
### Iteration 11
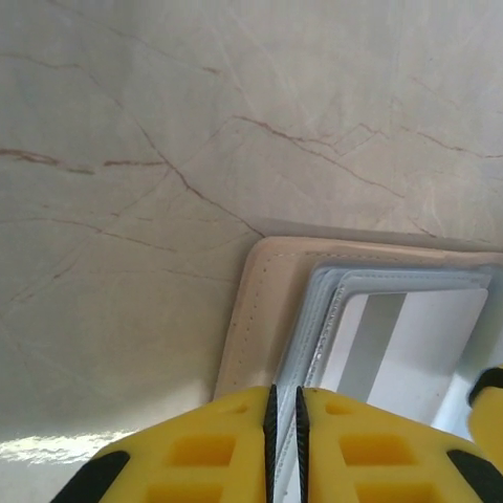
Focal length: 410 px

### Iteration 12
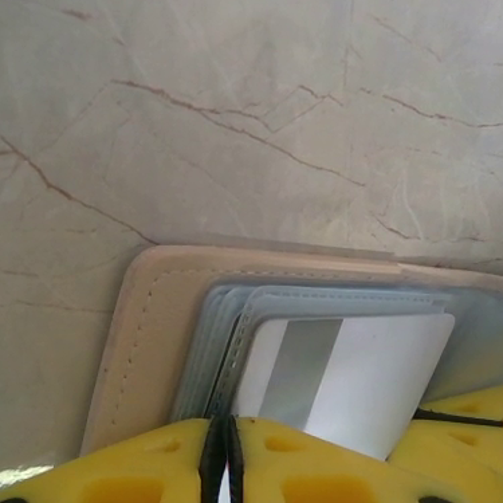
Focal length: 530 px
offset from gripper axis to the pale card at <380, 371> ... Right: 0.032 m and up: 0.002 m.
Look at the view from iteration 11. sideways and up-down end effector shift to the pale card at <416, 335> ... Right: 0.035 m and up: 0.003 m.
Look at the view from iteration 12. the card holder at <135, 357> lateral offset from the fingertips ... Left: 0.014 m.
